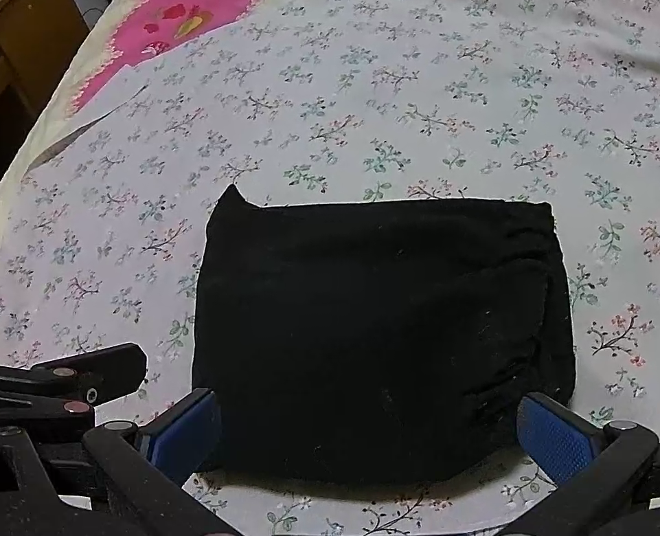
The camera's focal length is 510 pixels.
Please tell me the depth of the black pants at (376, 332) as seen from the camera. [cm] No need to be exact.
Roughly 34 centimetres from the viewpoint.
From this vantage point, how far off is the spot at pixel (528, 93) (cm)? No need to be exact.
Estimated at 51 centimetres.
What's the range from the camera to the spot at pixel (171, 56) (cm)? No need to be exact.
Its depth is about 75 centimetres.
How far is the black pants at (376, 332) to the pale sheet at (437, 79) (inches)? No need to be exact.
Around 14 inches, point to point.
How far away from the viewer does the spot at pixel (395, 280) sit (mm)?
361 millimetres, roughly.
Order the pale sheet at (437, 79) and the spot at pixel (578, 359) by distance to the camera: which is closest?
The spot at pixel (578, 359) is the nearer one.
